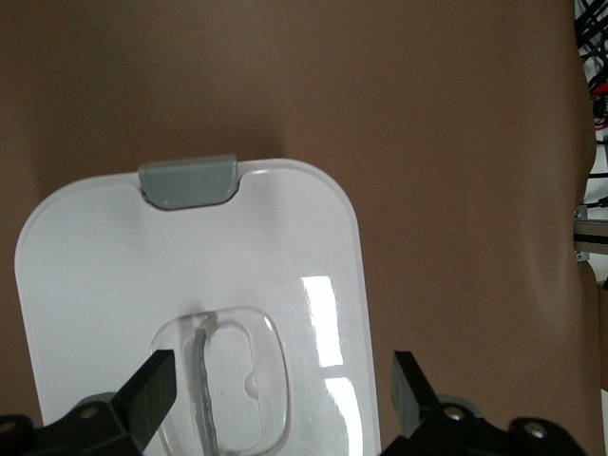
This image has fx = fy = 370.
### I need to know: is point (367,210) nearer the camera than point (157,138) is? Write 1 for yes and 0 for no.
0

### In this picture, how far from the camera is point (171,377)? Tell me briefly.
Looks like 148 millimetres.

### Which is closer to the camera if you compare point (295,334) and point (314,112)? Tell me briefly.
Point (295,334).

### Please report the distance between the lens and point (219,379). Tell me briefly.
Roughly 267 millimetres from the viewpoint.

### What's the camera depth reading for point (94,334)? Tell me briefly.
About 247 millimetres.

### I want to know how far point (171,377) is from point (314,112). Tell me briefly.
Approximately 345 millimetres.

